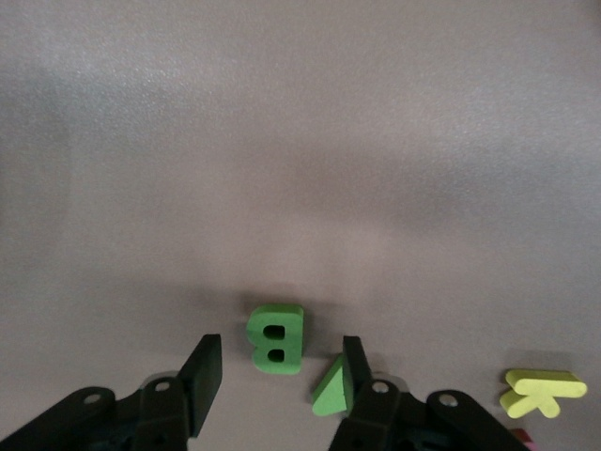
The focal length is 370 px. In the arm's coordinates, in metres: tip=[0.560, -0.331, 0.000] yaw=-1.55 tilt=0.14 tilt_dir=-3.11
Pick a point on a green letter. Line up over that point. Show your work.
Green letter: pixel (274, 328)
Going straight down, the gripper lands at: (280, 366)
Offset right in the image ≈ -0.003 m
Offset up in the image ≈ 0.016 m
Image right, in the arm's axes = (cos(yaw), sin(yaw)) = (cos(-1.55), sin(-1.55)) = (0.021, -1.000)
Image up, in the arm's axes = (-sin(yaw), cos(yaw)) = (1.000, 0.021)
Move = offset right × image right + offset up × image up = -0.003 × (0.021, -1.000) + 0.016 × (1.000, 0.021) = (0.016, 0.003) m
Goal = tip + move = (0.560, -0.331) + (0.016, 0.003) = (0.576, -0.328) m
Distance to move = √(0.016² + 0.003²) = 0.016 m
Lined up already (within 0.02 m)? 0.016 < 0.02, so yes
